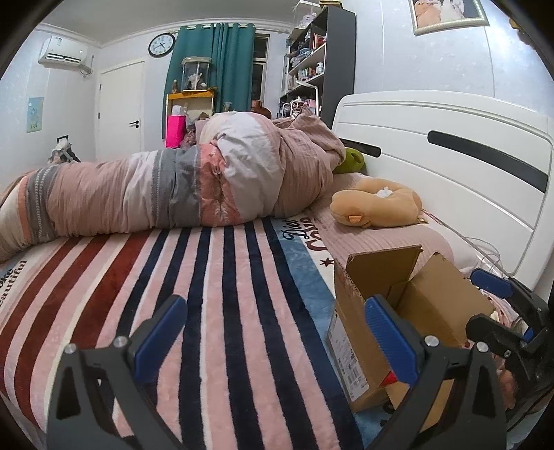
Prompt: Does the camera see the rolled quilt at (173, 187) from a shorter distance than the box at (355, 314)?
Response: No

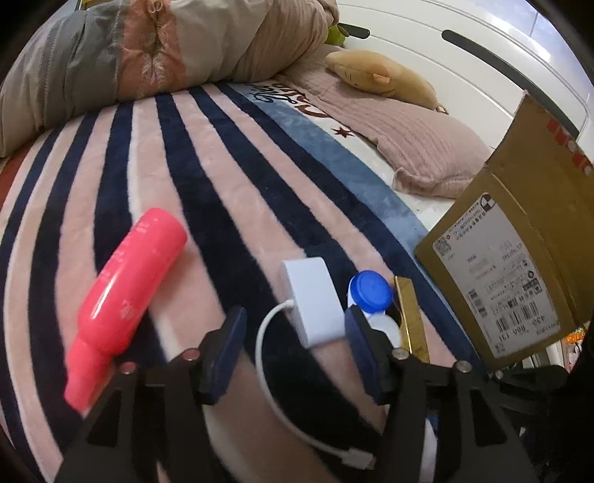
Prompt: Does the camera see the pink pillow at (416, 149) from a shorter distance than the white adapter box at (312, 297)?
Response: No

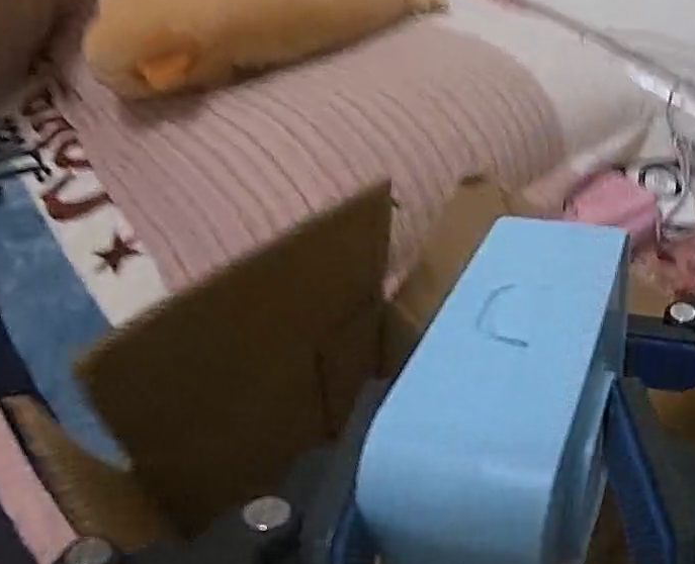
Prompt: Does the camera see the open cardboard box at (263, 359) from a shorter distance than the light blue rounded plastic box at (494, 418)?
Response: No

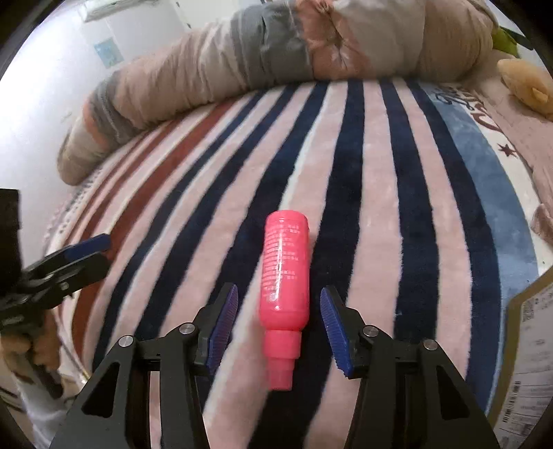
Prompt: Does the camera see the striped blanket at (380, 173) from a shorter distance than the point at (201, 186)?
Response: Yes

